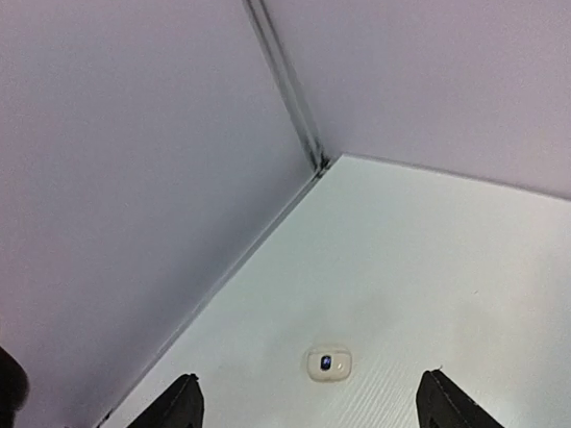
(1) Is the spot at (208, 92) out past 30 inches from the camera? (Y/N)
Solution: N
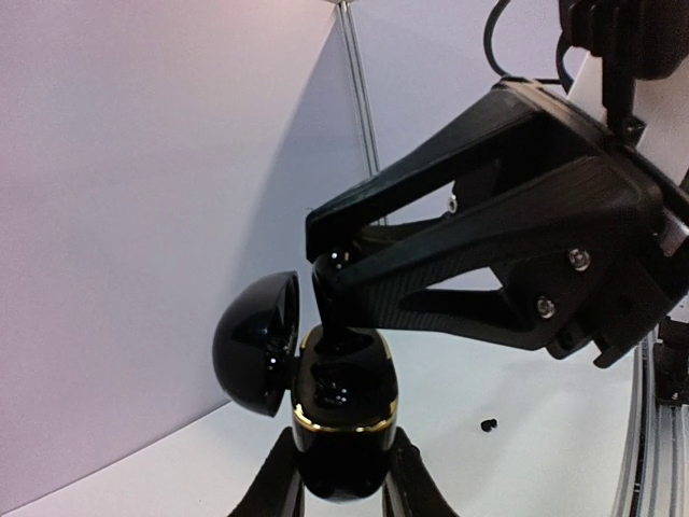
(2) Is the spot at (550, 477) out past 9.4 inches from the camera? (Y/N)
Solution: Y
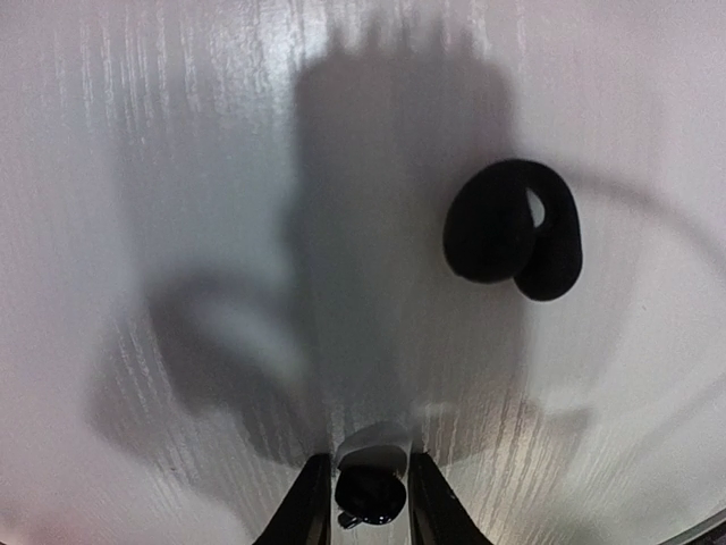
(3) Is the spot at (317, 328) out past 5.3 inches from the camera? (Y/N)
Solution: N
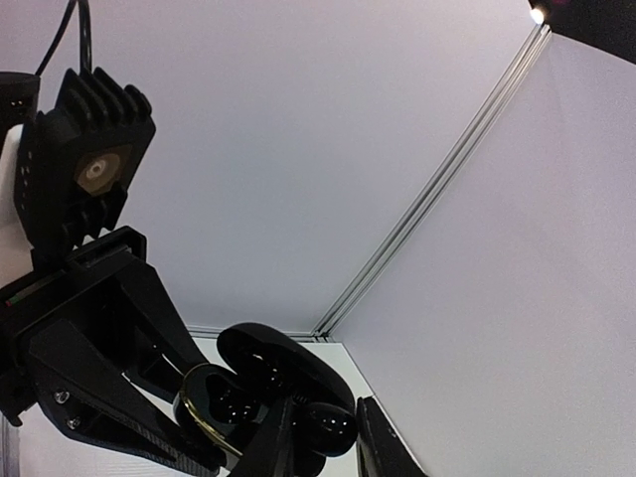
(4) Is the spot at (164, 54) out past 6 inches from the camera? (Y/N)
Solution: Y
